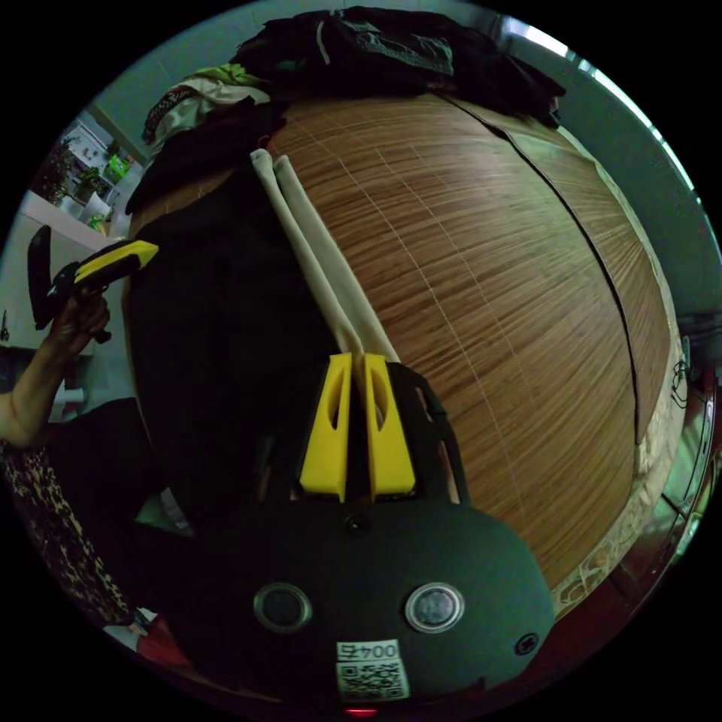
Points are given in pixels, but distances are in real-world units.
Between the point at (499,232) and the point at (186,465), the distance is 43.1 cm.
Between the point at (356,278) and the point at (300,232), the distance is 6.9 cm.
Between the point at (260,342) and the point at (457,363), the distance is 17.5 cm.
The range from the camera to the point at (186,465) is 15.5 cm.
